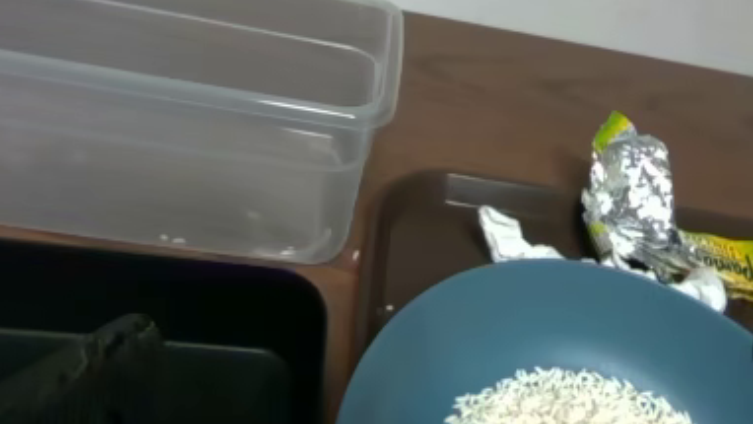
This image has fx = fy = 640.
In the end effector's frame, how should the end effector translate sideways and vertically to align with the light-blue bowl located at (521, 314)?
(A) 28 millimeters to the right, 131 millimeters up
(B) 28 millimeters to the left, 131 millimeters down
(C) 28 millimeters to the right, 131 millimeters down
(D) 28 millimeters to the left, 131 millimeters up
C

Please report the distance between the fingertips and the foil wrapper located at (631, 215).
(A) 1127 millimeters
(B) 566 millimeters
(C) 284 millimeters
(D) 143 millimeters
C

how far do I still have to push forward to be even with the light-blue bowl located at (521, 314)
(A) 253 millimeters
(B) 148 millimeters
B

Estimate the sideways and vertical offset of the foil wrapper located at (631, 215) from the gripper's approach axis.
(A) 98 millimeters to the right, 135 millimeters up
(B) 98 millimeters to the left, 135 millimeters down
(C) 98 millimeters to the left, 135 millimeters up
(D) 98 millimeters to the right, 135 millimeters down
D

